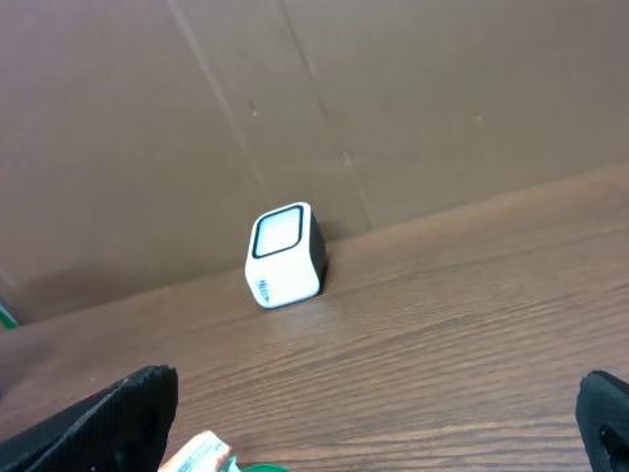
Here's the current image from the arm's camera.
1. need to line the fingers up with the boxy white scanner, which way, left or right? Reply in plain English.
Looks like left.
2. Tell me the along-axis distance from the gripper's tips to the boxy white scanner. Reply in plain English.
0.392 meters ahead.
